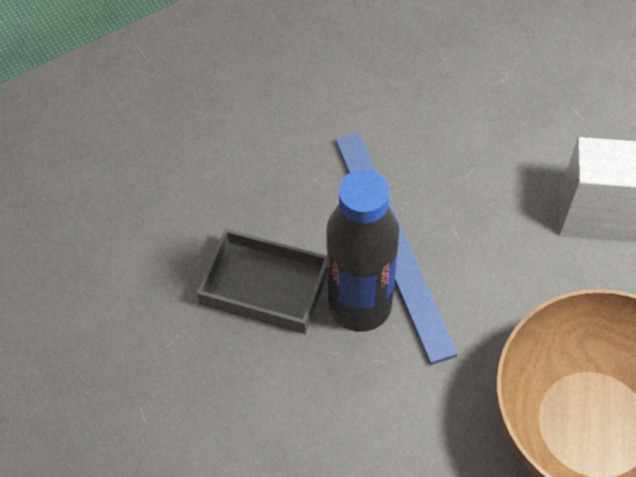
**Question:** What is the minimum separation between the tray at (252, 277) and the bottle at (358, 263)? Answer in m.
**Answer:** 0.006 m

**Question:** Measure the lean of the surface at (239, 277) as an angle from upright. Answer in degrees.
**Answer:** 90°

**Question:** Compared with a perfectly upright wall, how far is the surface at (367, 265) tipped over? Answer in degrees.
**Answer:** 0°

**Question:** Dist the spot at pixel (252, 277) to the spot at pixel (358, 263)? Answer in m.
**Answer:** 0.128 m

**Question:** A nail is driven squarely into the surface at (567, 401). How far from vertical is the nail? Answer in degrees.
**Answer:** 0°

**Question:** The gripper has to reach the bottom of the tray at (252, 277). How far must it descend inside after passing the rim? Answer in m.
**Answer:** 0.015 m

